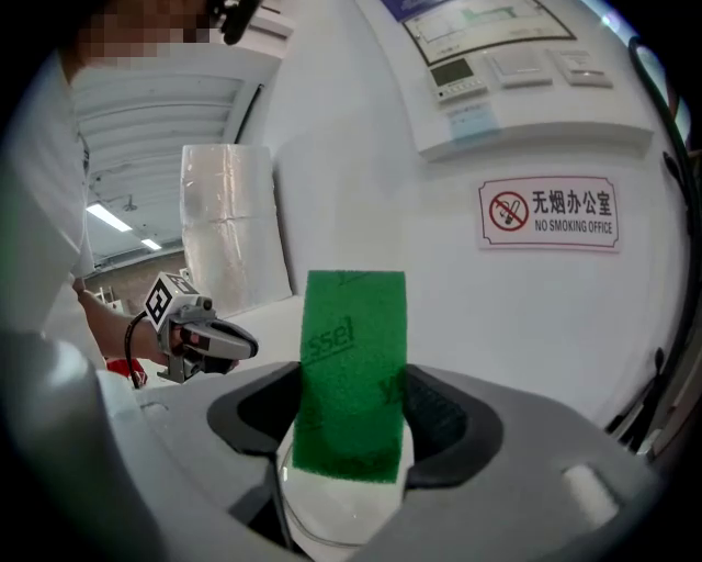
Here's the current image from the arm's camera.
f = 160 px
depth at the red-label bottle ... not in the image
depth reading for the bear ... not visible
pixel of the sponge ... (352, 373)
